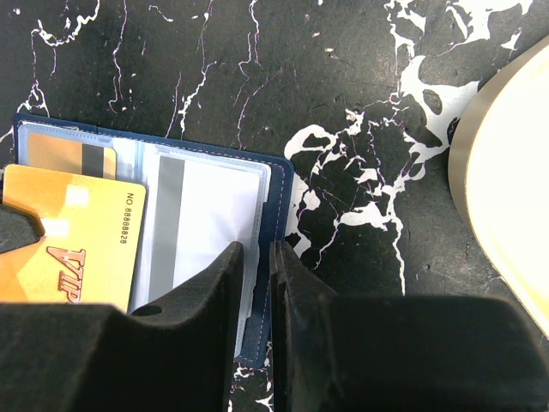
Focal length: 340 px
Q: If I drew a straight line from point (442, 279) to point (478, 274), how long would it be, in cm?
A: 1.3cm
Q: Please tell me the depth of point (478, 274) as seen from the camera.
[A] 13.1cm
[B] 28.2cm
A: [A] 13.1cm
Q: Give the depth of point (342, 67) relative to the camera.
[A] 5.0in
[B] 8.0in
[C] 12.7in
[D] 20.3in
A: [A] 5.0in
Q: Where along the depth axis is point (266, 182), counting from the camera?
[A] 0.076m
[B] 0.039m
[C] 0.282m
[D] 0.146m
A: [D] 0.146m
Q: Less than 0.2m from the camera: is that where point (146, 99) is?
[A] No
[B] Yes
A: [B] Yes
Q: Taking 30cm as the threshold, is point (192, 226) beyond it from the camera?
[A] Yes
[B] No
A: [B] No
